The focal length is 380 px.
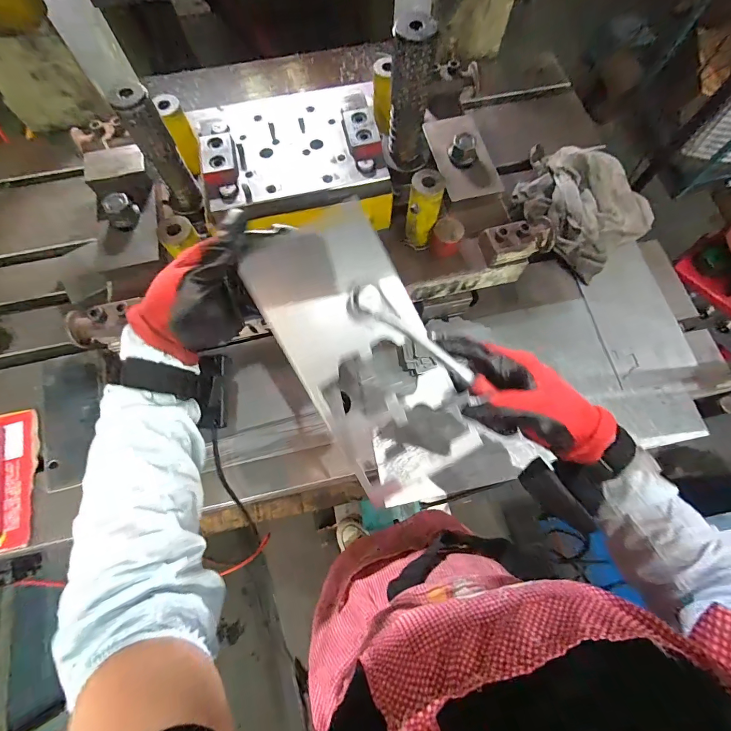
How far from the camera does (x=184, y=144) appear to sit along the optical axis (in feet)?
1.720

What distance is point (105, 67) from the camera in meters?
0.781

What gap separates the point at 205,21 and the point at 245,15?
0.176 m

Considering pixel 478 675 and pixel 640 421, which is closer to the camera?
pixel 478 675

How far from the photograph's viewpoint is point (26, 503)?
21.78 inches

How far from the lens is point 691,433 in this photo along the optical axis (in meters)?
0.574

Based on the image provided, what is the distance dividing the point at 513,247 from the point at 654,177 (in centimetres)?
217.3

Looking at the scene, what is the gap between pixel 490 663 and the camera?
0.204 m

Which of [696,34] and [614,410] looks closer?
[614,410]

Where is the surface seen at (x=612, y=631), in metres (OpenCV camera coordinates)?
(0.135, 0.146, 0.207)

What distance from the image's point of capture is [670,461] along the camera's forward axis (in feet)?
5.553

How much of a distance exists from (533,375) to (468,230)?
1.070 ft

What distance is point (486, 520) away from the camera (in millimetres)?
1292

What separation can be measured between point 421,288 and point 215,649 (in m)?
0.439

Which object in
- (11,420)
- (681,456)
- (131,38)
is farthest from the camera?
(681,456)

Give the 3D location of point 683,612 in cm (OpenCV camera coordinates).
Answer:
(26.0, 20.2, 31.0)

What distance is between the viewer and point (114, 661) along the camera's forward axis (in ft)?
0.722

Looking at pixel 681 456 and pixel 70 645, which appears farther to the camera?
pixel 681 456

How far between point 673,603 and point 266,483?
0.472m

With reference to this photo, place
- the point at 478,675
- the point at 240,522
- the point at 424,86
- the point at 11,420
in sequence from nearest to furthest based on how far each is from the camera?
the point at 478,675 < the point at 424,86 < the point at 11,420 < the point at 240,522

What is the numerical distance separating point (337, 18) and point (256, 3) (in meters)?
0.351

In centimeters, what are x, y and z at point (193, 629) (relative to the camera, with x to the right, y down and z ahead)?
(-11.7, 17.9, 25.8)

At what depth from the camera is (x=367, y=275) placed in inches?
13.31
